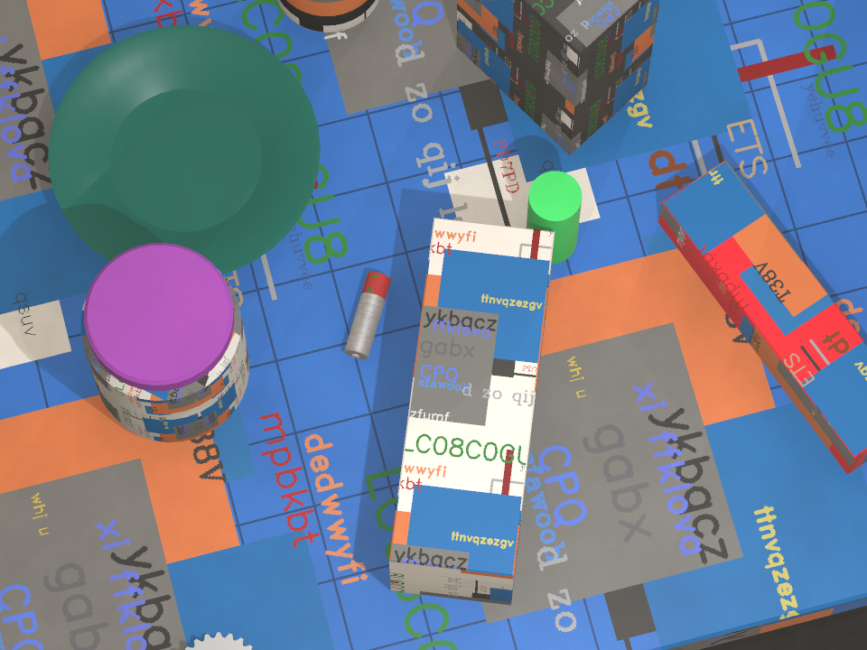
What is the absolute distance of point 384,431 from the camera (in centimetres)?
204.2

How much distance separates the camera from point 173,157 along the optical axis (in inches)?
82.18

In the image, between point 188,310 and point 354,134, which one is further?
point 354,134

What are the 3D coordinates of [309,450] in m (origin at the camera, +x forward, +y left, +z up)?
(2.038, 0.072, -0.072)

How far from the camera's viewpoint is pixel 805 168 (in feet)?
6.854

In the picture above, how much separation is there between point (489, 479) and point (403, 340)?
13.6 cm

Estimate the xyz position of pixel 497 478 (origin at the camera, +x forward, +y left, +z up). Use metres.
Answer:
(1.957, -0.035, -0.085)

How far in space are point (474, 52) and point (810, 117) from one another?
20.4 cm

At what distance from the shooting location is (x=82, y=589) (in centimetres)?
201.4

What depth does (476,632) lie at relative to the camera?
2006mm

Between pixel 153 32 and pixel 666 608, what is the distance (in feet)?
1.501

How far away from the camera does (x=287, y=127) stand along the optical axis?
2084 millimetres

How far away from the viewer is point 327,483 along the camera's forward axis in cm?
203.2

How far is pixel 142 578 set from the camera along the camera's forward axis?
2016 millimetres

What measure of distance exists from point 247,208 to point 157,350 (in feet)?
0.544

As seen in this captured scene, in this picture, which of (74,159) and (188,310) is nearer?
(188,310)

